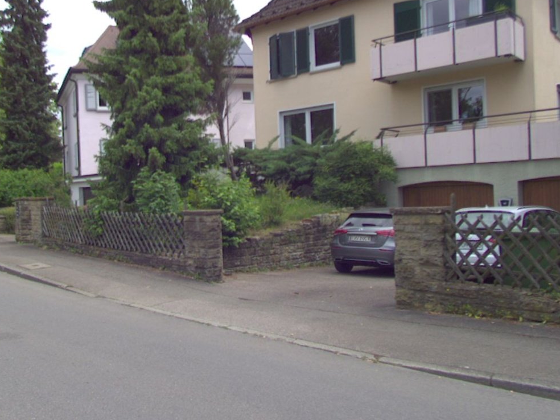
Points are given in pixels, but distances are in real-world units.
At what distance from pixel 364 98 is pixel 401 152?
315 centimetres

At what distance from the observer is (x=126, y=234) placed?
11712 millimetres

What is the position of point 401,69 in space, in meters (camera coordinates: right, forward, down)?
(3.48, 17.29, -4.00)

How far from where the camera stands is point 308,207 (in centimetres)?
1578

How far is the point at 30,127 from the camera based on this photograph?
30.8 meters

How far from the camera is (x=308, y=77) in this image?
67.8 ft

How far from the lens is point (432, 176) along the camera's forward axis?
1682cm

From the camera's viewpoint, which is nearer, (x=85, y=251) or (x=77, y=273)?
(x=77, y=273)

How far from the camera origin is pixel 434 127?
18.2 meters

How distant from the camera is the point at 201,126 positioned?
13.8 metres

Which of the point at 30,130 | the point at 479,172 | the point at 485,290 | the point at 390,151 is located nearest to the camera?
the point at 485,290

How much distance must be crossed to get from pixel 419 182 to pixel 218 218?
8874 mm

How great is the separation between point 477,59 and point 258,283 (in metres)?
10.3

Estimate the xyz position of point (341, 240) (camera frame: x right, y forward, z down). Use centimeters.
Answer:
(128, 1269, 64)

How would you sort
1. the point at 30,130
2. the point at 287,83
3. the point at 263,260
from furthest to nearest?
the point at 30,130 → the point at 287,83 → the point at 263,260

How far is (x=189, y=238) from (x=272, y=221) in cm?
397

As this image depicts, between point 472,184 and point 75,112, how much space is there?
21.2m

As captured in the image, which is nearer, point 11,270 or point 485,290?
point 485,290

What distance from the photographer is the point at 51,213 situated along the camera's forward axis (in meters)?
14.6

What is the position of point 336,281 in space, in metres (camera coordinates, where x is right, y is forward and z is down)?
(1.00, 10.87, 1.30)

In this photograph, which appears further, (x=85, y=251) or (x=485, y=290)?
(x=85, y=251)

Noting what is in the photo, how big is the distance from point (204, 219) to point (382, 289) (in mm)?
3180

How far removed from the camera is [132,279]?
32.3 ft
